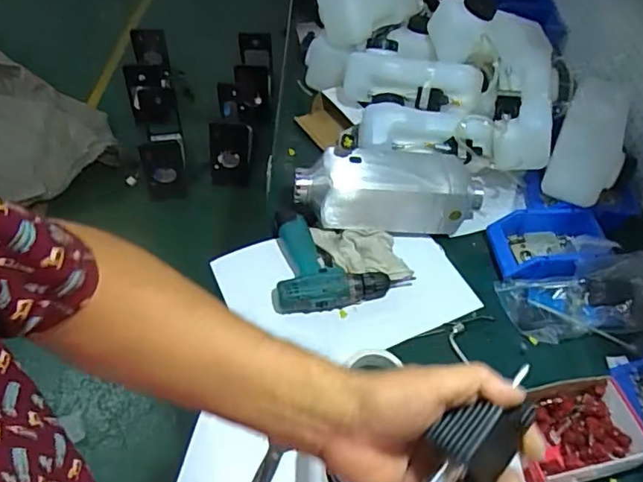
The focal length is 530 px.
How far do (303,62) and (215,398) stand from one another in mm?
984

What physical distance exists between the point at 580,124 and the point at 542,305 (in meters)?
0.352

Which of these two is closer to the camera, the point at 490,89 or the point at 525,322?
the point at 525,322

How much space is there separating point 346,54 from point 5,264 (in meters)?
0.935

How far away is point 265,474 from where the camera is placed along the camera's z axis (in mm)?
713

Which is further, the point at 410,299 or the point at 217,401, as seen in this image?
the point at 410,299

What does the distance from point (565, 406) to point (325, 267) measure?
40.7 centimetres

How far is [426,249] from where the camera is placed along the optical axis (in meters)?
0.970

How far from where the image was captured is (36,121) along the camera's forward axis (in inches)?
72.20

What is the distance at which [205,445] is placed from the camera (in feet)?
2.403

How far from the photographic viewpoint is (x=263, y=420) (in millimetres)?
360

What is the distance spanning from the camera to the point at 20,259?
1.038 ft

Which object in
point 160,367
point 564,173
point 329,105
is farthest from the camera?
point 329,105

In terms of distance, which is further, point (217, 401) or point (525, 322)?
point (525, 322)

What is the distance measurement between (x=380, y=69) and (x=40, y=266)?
2.788 feet

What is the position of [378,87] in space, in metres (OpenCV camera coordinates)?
(0.114, -0.311, 1.058)

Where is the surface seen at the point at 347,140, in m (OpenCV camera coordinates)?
(0.044, -0.171, 0.888)

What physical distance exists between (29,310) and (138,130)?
1845 millimetres

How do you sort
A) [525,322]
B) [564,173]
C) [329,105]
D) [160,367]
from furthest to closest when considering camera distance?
[329,105]
[564,173]
[525,322]
[160,367]

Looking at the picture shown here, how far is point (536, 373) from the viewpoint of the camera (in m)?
0.883

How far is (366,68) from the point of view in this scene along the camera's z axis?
1070 millimetres

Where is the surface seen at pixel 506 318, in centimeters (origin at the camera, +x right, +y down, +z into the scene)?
(30.6, 12.6, 88.9)

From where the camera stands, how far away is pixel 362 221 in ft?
3.100
